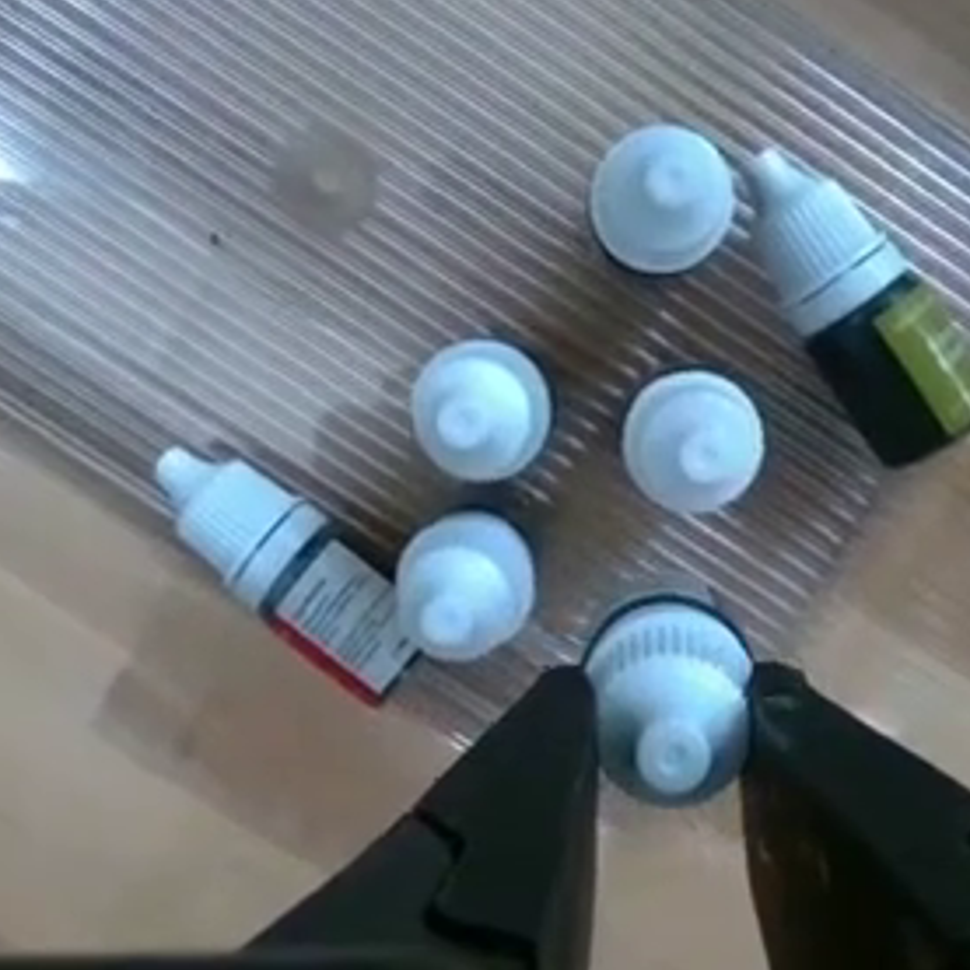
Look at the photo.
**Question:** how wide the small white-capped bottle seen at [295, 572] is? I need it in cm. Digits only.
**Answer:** 1.7

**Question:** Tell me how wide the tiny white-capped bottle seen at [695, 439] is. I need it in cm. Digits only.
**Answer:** 1.7

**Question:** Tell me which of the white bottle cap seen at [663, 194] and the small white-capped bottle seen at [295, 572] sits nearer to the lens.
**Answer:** white bottle cap

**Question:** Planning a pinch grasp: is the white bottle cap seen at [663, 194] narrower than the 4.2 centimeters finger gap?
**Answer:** Yep.

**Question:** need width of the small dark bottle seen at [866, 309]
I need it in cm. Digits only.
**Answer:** 1.7

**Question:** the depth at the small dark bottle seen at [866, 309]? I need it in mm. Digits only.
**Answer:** 154

